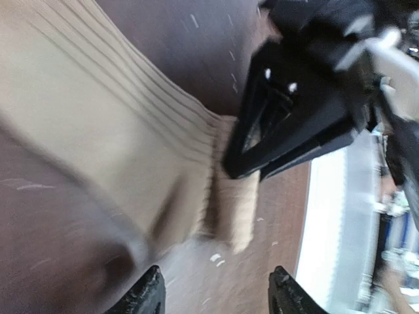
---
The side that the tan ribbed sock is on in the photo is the left.
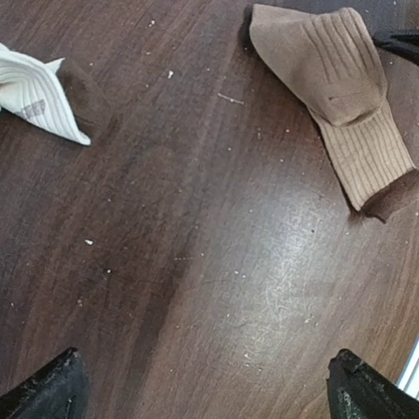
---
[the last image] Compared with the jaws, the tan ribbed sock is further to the right in the image.
